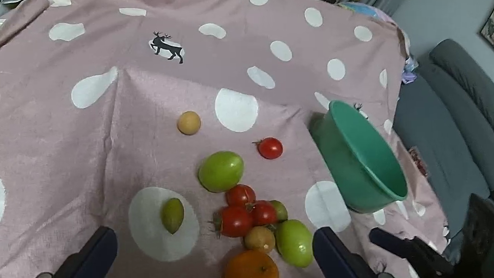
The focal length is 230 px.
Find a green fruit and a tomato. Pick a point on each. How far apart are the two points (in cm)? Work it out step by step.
Green fruit: at (221, 170), depth ≈ 21.1 cm
Tomato: at (240, 194), depth ≈ 22.1 cm
Offset in the image plane ≈ 3.0 cm
Depth offset = 22.1 − 21.1 = 1.0 cm
Total distance = √(offset in the image plane² + depth offset²) = √(3.0² + 1.0²) = 3.2 cm
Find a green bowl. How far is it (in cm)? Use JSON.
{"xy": [365, 170], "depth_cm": 25.2}
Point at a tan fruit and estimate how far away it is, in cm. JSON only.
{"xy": [259, 239], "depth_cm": 19.9}
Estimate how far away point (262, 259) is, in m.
0.171
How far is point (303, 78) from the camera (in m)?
0.559
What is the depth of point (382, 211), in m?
0.366
